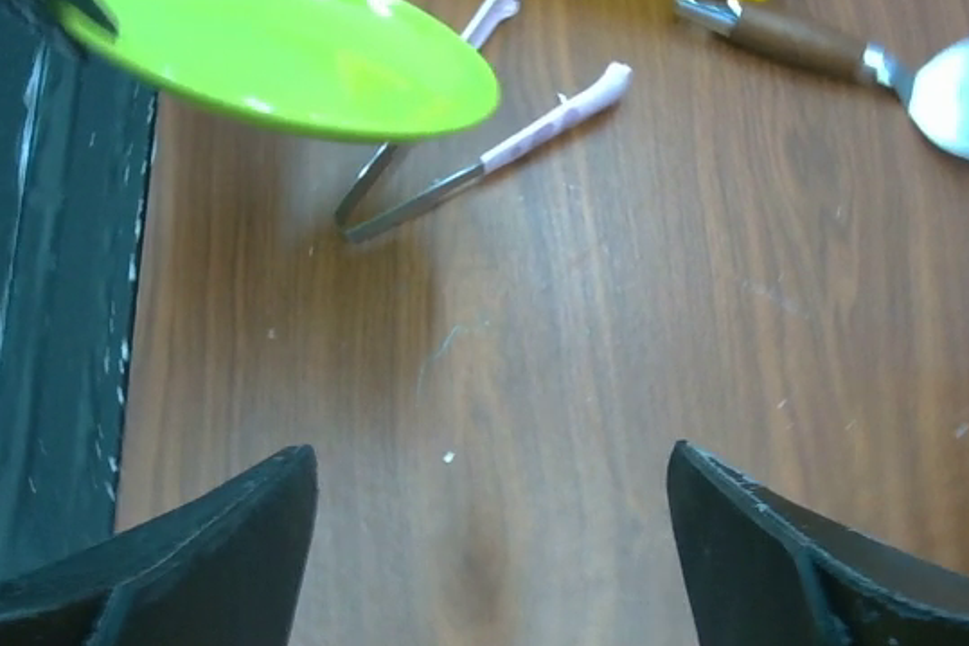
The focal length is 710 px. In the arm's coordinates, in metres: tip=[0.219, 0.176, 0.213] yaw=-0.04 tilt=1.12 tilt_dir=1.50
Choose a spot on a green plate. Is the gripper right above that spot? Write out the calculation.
Green plate: at (268, 36)
Where the gripper would land: (469, 513)
Offset right in the image ~ -0.074 m
Offset up in the image ~ 0.153 m
Image right, in the arm's axes = (cos(yaw), sin(yaw)) = (cos(-0.04), sin(-0.04)) = (0.999, -0.040)
Image up, in the arm's axes = (-sin(yaw), cos(yaw)) = (0.040, 0.999)
Move = offset right * image right + offset up * image up = -0.074 * (0.999, -0.040) + 0.153 * (0.040, 0.999) = (-0.068, 0.156) m
Target = tip + move = (0.219, 0.176) + (-0.068, 0.156) = (0.151, 0.332) m
Length of the move = sqrt((-0.068)**2 + 0.156**2) = 0.170 m
Lined up (within 0.02 m)? 0.170 >= 0.02, so no
